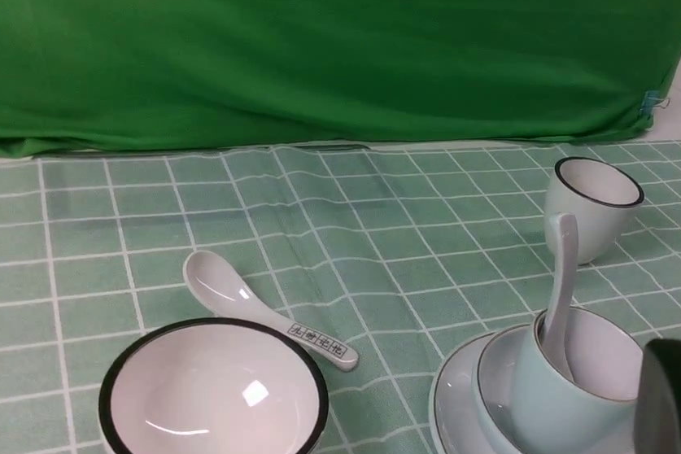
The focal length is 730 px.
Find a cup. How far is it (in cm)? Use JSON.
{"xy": [591, 192], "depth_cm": 64.0}
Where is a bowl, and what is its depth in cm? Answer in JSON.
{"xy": [211, 398], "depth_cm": 40.8}
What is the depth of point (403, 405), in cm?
46.6
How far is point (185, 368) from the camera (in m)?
0.410
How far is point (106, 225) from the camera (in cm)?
54.2
